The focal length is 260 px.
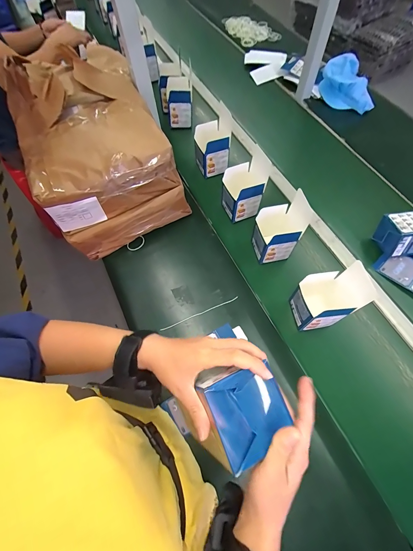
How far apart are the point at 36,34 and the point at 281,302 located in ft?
4.258

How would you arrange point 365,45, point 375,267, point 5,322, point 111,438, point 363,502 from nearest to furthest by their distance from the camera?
point 111,438
point 5,322
point 363,502
point 375,267
point 365,45

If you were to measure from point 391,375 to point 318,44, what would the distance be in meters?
0.937

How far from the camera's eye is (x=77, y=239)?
0.620 m

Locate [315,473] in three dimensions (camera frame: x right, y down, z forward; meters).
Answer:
(0.215, 0.390, 0.510)

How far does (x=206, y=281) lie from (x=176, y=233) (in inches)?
6.75

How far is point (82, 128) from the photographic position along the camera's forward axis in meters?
0.578

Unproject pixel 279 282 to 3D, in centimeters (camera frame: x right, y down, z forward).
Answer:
(19.4, 1.8, 68.8)

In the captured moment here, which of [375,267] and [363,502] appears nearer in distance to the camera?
[363,502]

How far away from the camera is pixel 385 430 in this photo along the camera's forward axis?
1.810 feet

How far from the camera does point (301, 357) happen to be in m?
0.655

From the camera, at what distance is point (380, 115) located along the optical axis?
0.855 m

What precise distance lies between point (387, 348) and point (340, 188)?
77.3cm

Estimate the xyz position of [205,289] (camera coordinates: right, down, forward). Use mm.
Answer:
(-3, 36, 674)

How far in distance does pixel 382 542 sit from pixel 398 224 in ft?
2.041

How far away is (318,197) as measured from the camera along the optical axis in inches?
47.76

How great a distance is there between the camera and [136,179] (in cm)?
58.5

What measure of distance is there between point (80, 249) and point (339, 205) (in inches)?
41.29

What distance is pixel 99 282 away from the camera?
83.60 inches

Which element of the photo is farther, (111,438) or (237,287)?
(237,287)

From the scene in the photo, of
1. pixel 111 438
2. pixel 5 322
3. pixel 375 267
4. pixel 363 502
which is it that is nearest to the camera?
pixel 111 438

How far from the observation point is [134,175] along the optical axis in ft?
1.893

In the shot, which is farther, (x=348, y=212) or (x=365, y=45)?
(x=365, y=45)
